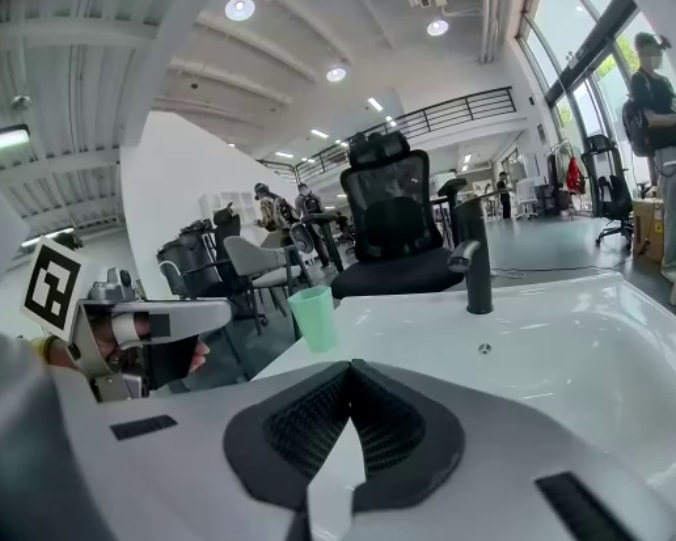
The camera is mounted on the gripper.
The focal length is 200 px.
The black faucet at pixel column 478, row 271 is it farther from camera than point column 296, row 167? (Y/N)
N
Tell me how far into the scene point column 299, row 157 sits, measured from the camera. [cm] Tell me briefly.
Along the camera's viewing axis, point column 299, row 157 is 657.8 cm out.
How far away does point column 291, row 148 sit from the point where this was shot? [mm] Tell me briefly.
In this image, the depth of point column 291, row 148 is roughly 6268 mm.
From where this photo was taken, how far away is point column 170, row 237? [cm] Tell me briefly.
Point column 170, row 237 has a depth from the camera of 229.8 cm.
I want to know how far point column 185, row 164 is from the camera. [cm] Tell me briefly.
Looking through the camera, point column 185, row 164 is about 260.5 cm away.
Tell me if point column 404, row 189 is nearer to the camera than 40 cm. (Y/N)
N
